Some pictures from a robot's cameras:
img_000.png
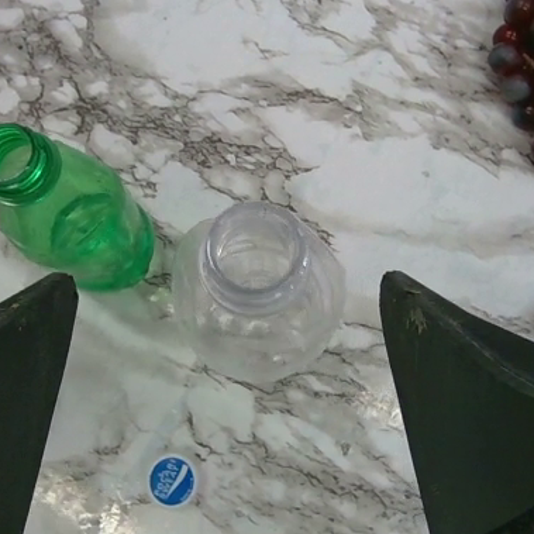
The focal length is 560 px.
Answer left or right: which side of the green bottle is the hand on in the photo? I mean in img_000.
Right.

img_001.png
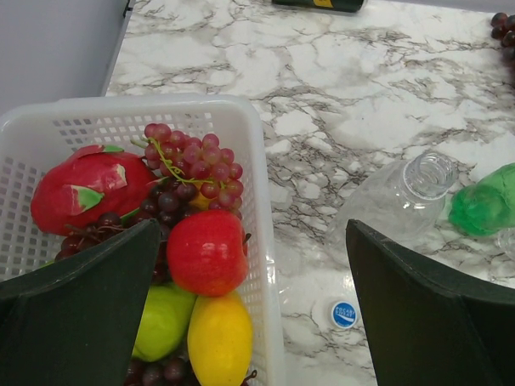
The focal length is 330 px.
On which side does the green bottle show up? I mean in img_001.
Right.

